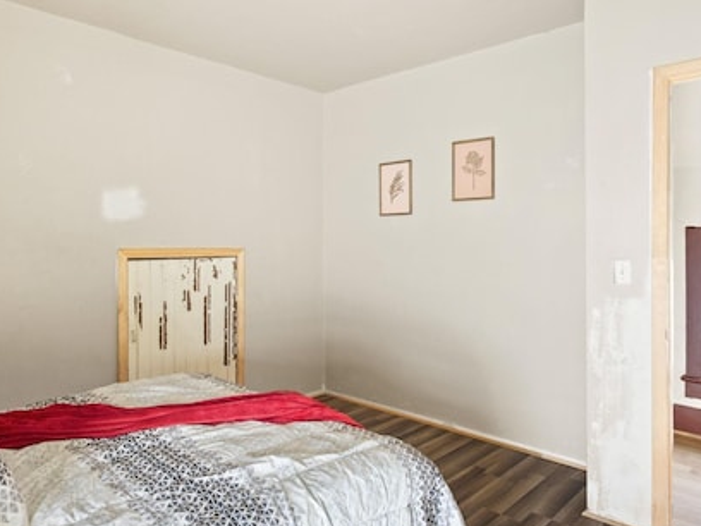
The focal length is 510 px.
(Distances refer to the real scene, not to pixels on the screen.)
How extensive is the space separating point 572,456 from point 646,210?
1622 mm

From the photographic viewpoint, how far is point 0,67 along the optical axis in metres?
2.78

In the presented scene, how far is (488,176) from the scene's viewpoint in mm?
3491

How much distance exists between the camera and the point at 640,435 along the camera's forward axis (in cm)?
239

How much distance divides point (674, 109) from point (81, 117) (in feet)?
11.0

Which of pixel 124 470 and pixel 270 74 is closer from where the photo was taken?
pixel 124 470

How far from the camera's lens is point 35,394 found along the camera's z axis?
9.70 feet

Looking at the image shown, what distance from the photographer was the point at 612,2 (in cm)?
244

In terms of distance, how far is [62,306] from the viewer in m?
3.03

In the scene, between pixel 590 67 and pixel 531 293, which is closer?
pixel 590 67

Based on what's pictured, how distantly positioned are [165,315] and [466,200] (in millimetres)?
2215

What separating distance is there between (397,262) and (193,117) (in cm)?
185

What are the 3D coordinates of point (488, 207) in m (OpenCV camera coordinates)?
(0.94, -0.38, 3.51)

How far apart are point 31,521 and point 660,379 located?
2437 millimetres

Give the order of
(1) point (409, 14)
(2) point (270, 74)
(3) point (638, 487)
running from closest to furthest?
(3) point (638, 487), (1) point (409, 14), (2) point (270, 74)

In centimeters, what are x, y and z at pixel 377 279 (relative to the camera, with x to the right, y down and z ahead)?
(21, 13, 418)

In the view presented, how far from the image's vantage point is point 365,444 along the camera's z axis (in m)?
1.89

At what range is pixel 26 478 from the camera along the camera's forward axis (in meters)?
1.60

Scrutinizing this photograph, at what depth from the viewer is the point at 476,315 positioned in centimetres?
358

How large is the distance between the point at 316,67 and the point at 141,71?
48.9 inches

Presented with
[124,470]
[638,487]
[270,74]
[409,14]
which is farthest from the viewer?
[270,74]

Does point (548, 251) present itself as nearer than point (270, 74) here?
Yes

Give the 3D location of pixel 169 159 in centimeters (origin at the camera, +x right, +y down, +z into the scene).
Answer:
(-124, -71, 352)
